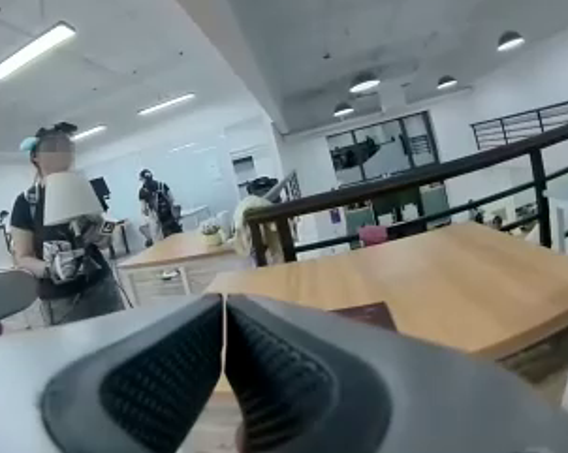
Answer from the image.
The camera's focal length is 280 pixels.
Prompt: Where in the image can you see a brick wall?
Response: The camera can't see the brick wall from here.

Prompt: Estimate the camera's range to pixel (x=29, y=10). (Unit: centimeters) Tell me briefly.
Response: Looks like 177 cm.

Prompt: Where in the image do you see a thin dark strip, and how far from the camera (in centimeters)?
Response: (x=365, y=314), 78 cm

